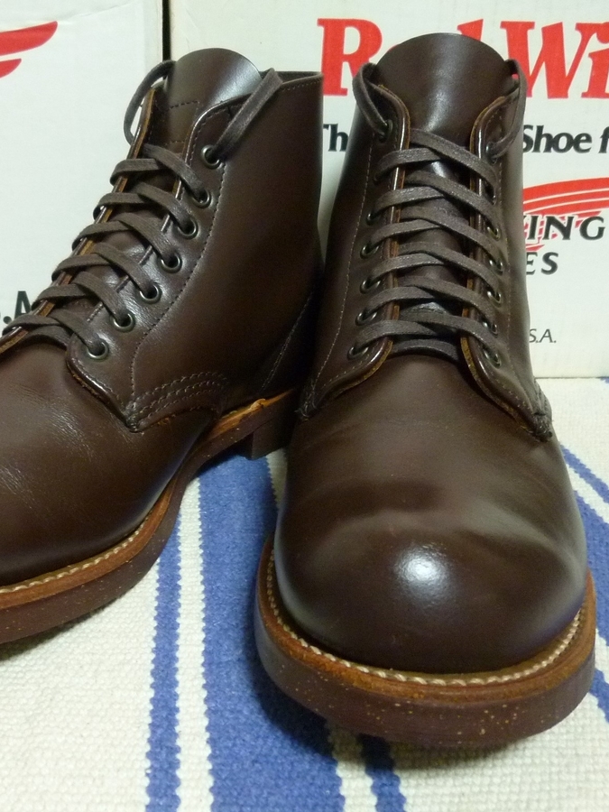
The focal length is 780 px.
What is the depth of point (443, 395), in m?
0.238
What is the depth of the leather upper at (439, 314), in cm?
28.9
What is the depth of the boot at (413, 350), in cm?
29.4
